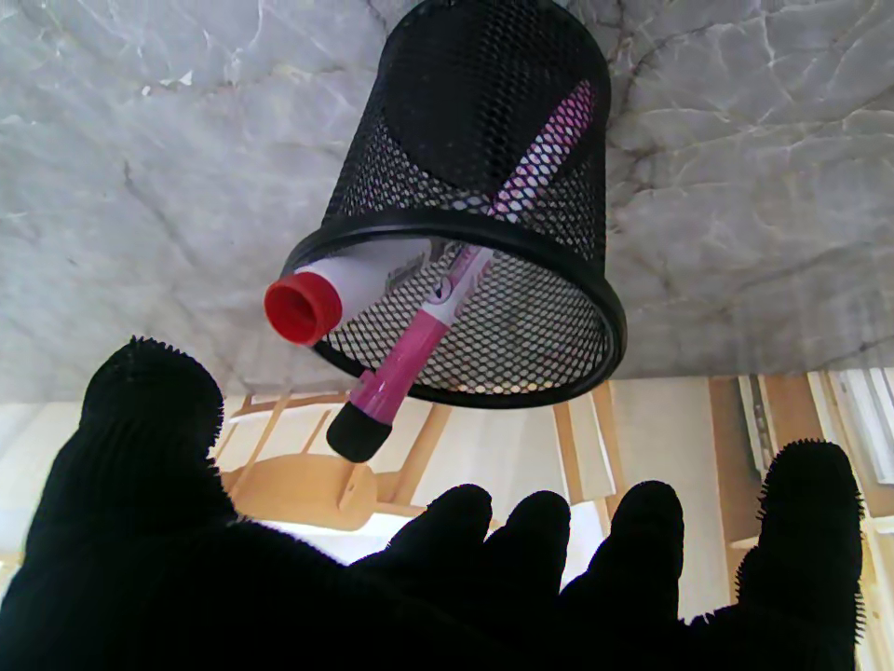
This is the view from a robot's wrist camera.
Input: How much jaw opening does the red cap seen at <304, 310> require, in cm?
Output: 1.5 cm
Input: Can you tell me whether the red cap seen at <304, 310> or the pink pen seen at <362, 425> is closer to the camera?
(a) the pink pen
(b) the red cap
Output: (b) the red cap
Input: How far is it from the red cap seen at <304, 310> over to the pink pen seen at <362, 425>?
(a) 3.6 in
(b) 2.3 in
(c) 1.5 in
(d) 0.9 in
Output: (b) 2.3 in
